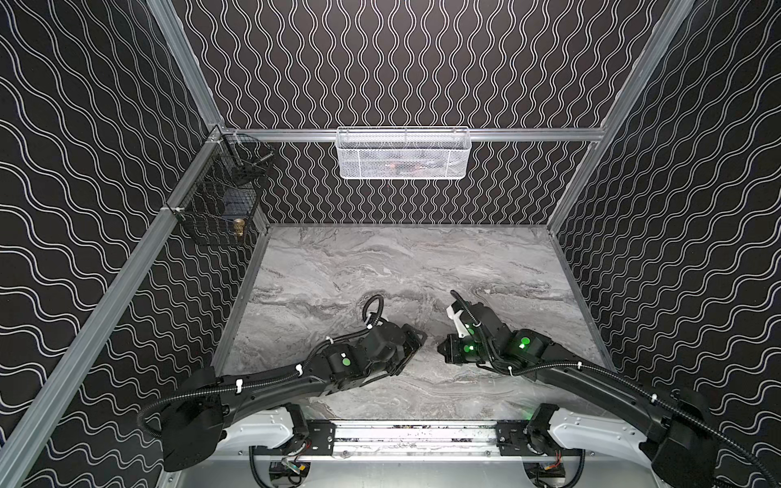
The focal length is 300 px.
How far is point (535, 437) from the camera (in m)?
0.663
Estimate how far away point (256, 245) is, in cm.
122.6
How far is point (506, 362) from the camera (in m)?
0.569
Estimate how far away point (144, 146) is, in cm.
66.3
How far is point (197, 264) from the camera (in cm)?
84.9
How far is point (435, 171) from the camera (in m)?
0.916
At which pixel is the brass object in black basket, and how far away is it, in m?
(237, 225), 0.828 m
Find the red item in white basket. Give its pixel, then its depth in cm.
(393, 165), 97.3 cm
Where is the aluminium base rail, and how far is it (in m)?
(375, 440), 0.768 m
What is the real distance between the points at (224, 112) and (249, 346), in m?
0.706
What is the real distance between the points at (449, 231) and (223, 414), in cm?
96.5
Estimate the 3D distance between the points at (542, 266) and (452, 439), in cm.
66.9
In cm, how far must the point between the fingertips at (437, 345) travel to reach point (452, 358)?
11.1
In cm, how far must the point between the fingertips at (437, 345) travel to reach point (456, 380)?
14.7
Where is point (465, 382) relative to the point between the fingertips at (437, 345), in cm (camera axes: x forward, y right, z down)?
6.0, 8.6, 12.2
